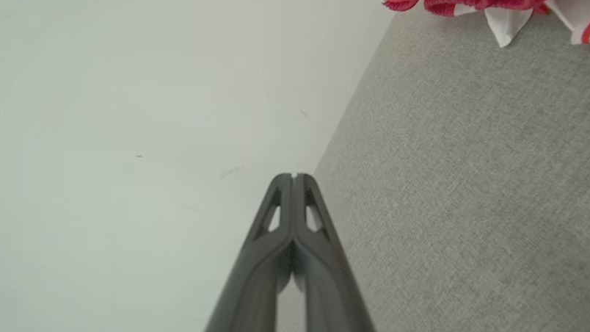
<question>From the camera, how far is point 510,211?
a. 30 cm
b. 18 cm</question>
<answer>b</answer>
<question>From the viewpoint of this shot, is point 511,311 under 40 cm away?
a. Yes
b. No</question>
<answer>a</answer>
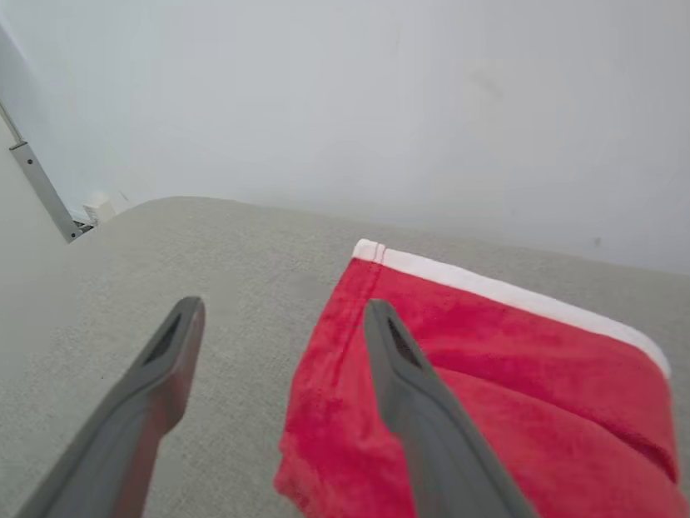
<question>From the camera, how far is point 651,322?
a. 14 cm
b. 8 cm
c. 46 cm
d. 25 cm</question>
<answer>d</answer>
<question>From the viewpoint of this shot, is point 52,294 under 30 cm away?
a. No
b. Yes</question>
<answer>a</answer>
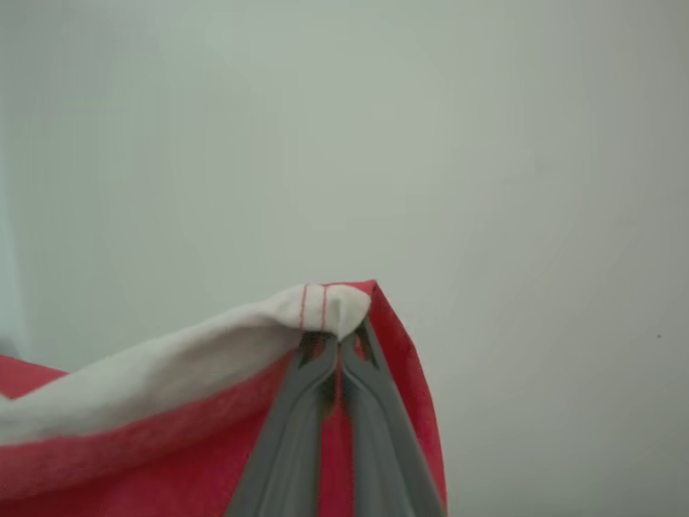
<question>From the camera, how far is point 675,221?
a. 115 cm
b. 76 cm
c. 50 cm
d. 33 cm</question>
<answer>c</answer>
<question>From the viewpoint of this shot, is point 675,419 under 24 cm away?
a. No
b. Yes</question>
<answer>a</answer>
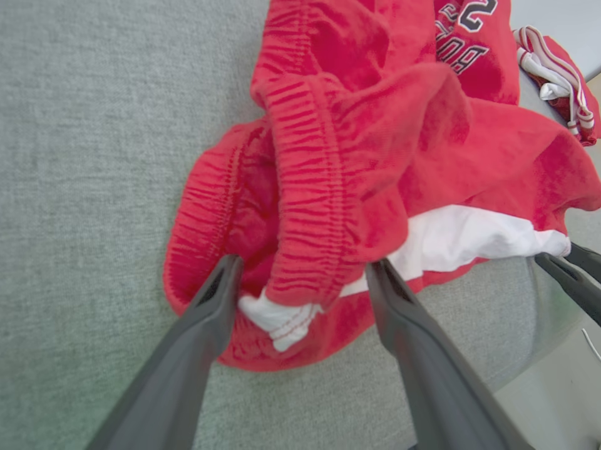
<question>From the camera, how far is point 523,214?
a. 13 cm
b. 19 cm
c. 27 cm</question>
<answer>b</answer>
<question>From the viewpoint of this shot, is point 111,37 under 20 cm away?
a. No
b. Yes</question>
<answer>b</answer>
